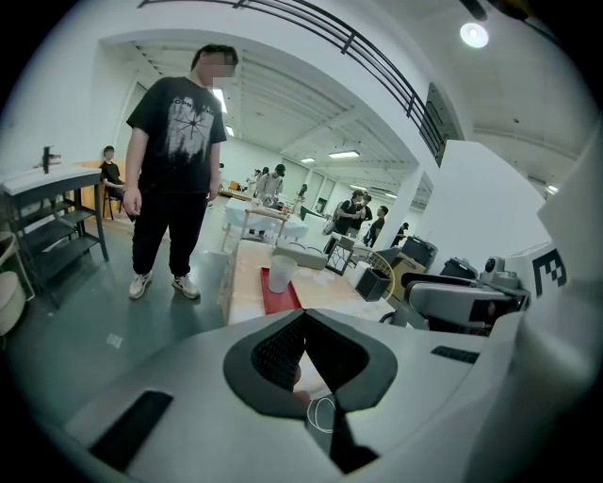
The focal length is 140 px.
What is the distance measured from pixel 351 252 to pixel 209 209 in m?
3.840

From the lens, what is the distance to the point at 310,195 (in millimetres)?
5079

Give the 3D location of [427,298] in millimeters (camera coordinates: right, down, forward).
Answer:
(101, 47, 89)

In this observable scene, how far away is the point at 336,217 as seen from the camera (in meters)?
2.688

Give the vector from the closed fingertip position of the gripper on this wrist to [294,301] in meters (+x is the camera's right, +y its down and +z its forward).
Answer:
(-0.032, 0.126, 0.292)

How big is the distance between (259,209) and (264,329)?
123.4cm

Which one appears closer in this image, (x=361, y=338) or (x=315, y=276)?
(x=361, y=338)

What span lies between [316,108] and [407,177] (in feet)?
7.225

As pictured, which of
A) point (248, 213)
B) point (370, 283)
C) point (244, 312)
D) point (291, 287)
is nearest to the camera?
point (244, 312)

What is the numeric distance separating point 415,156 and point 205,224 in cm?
412.2

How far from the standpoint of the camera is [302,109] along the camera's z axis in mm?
2242

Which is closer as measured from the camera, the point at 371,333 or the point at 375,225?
the point at 371,333

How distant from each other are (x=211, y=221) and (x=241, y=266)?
9.439ft

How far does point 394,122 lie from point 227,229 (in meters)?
2.978

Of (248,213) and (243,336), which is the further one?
(248,213)

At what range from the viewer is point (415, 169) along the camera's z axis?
7.157 ft

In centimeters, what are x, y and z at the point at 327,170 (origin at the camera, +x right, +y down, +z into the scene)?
(90.4, -257.8, 486.1)

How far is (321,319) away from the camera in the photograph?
0.087 m

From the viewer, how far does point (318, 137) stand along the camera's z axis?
3326 millimetres

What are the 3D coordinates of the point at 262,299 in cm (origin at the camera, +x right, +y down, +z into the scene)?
(-11.1, 16.2, 36.8)

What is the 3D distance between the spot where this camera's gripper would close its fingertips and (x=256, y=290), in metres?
0.330

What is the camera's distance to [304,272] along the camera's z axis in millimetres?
597

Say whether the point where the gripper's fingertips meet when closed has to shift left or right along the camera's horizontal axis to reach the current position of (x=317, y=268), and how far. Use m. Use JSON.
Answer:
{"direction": "right", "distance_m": 0.059}

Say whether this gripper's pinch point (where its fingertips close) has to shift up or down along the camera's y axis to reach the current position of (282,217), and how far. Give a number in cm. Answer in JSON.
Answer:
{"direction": "up", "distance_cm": 26.8}

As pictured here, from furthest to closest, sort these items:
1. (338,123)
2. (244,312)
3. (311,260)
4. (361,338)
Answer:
(338,123)
(311,260)
(244,312)
(361,338)

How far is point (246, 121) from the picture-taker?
3.249 m

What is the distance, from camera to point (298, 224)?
2.292 m
